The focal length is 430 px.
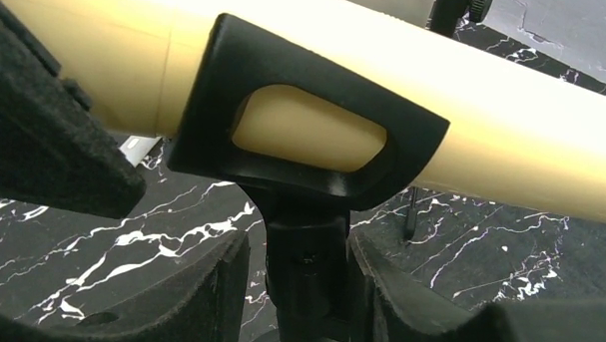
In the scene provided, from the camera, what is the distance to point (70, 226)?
350 millimetres

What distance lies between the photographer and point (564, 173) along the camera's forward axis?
9.2cm

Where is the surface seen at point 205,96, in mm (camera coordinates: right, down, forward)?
(-15, -11, 67)

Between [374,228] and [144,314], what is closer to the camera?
[144,314]

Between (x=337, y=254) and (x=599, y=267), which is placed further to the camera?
(x=599, y=267)

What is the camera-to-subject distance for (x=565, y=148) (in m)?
0.09

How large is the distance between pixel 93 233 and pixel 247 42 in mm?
327

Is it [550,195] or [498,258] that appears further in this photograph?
[498,258]

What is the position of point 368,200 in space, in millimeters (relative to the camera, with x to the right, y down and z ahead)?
(13, 6, 86)

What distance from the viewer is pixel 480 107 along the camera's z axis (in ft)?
0.27

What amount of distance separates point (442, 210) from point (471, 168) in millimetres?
283

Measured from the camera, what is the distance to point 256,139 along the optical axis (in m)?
0.07

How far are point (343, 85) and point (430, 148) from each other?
2.2cm

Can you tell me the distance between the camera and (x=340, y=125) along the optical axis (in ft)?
0.25

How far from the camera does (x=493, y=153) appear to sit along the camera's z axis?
0.280 feet

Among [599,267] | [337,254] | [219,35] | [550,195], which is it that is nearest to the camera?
[219,35]

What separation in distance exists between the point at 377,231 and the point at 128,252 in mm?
194

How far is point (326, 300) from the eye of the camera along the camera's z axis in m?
0.13

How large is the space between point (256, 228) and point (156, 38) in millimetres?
289

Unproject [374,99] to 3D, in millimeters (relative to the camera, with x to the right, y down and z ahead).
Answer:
(12, -12, 74)

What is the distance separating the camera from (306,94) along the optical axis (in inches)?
2.84

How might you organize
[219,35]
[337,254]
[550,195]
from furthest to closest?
[337,254]
[550,195]
[219,35]

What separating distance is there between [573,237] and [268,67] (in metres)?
0.35
